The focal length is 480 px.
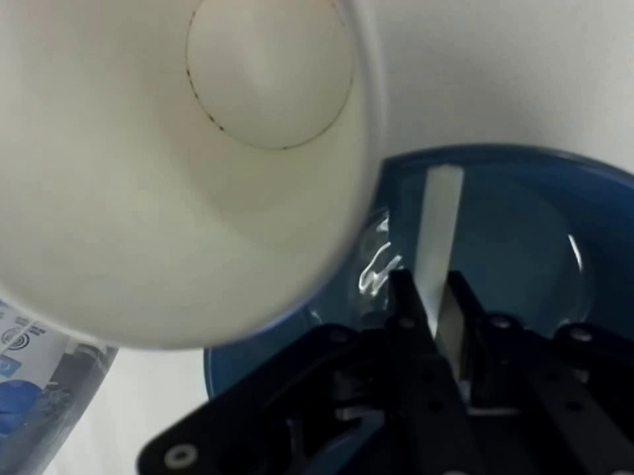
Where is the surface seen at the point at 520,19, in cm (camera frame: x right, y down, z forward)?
(7.1, -7.7, 16.7)

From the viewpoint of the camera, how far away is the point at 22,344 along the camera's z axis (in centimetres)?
21.5

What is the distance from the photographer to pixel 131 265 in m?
0.124

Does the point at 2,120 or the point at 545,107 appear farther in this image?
the point at 545,107

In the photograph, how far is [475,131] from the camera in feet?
0.613

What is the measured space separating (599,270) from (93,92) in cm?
18.9

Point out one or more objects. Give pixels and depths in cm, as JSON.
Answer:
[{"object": "white spoon", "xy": [440, 218], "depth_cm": 15.2}]

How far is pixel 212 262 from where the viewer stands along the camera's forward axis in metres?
0.133

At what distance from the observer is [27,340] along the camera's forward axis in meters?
0.218

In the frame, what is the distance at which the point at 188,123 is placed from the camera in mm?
180

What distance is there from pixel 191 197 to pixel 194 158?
2.3 cm

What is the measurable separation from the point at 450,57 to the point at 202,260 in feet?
0.382

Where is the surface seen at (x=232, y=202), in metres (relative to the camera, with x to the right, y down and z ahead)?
(-0.028, -0.012, 0.164)

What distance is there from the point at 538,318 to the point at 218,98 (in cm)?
16.4

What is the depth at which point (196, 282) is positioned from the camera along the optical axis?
0.412 ft

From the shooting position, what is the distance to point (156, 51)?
0.551 ft

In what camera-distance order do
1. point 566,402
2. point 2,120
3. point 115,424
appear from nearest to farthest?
point 566,402, point 2,120, point 115,424
